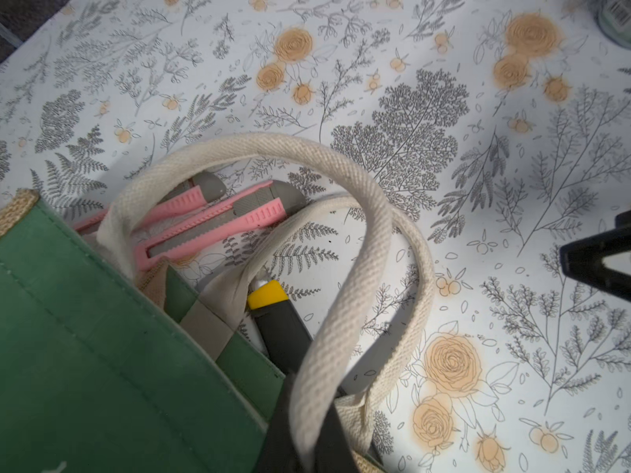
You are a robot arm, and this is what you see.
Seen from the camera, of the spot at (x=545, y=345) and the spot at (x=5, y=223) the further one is the spot at (x=545, y=345).
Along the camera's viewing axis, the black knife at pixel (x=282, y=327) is 20.5 centimeters out.
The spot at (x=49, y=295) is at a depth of 10.9 centimeters.
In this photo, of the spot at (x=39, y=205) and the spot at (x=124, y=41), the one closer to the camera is the spot at (x=39, y=205).
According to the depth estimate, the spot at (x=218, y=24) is 28.3 centimeters from the camera.
